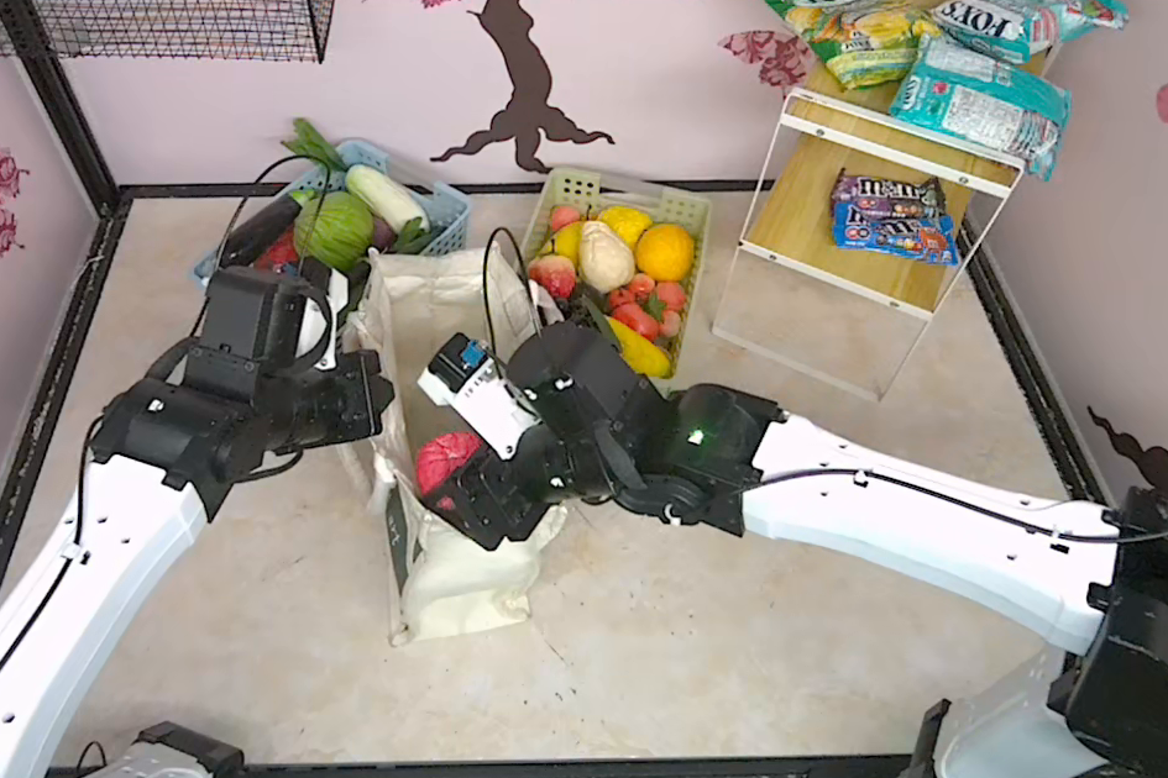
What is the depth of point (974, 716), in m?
0.612
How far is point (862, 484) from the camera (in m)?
0.497
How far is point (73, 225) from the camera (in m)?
1.207
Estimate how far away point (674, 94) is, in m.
1.173
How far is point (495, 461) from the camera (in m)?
0.650
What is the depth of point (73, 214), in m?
1.202
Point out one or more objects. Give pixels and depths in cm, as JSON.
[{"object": "green yellow snack bag", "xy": [859, 30], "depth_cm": 86.1}, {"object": "white wooden shelf rack", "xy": [910, 125], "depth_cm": 78.2}, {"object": "white daikon radish", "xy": [397, 205], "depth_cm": 115.3}, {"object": "teal white snack bag", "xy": [1027, 15], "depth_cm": 83.5}]
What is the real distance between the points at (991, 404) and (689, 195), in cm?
42.1
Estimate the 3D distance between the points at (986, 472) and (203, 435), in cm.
84.1
